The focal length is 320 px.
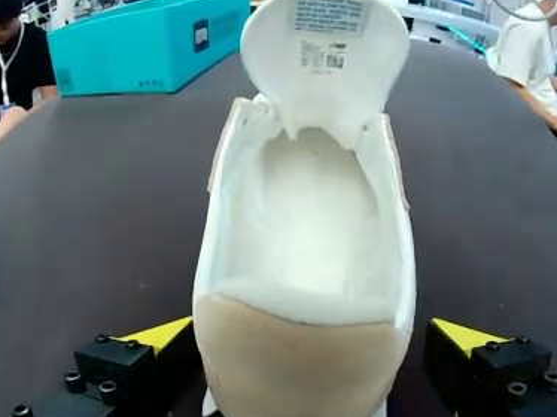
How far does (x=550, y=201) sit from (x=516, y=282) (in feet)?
0.50

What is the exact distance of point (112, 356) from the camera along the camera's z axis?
0.06m

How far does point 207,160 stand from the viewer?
1.024 ft

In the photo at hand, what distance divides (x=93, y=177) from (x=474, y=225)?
1.245 ft

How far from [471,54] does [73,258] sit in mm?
1075

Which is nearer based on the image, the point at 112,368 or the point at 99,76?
the point at 112,368

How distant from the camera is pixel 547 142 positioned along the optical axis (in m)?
0.36

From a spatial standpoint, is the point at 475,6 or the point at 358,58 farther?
the point at 475,6

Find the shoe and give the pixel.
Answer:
(307, 243)

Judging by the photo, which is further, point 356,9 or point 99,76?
point 99,76

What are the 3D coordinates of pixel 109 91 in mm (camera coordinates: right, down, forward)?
(-305, -202, 475)

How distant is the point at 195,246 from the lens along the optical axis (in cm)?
23.0

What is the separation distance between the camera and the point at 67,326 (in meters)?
0.17

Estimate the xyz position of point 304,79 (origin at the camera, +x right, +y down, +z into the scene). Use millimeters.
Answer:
(10, -55, 126)

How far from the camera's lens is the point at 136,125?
1.246 ft

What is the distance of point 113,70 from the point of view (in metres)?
0.44

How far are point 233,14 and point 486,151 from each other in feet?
1.80

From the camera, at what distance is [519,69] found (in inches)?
30.02
